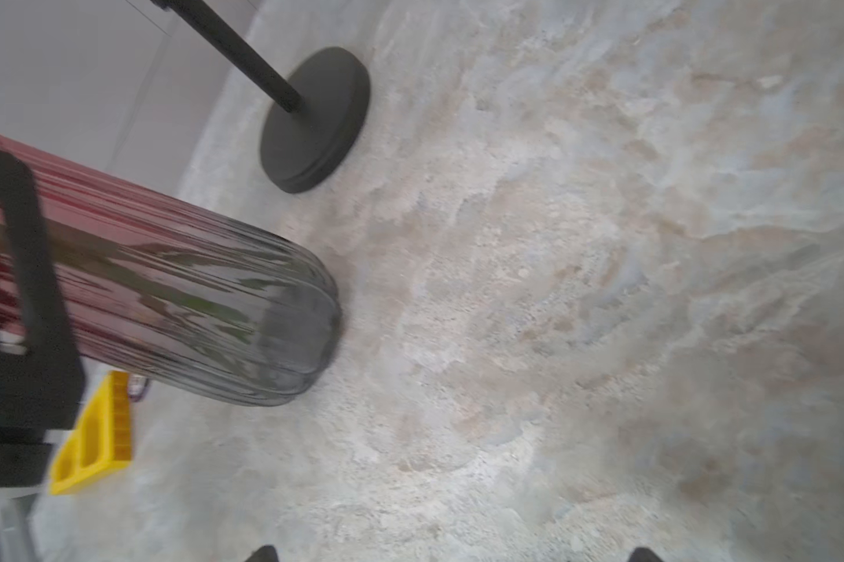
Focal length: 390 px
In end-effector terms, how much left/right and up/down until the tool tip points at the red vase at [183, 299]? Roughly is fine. Left 134 mm and up 18 mm.
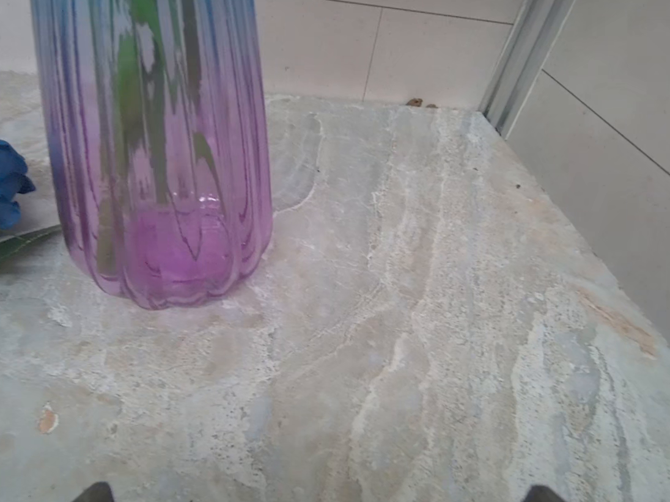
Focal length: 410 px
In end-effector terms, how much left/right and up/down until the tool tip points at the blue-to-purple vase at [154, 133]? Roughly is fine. Left 68 mm and up 57 mm.
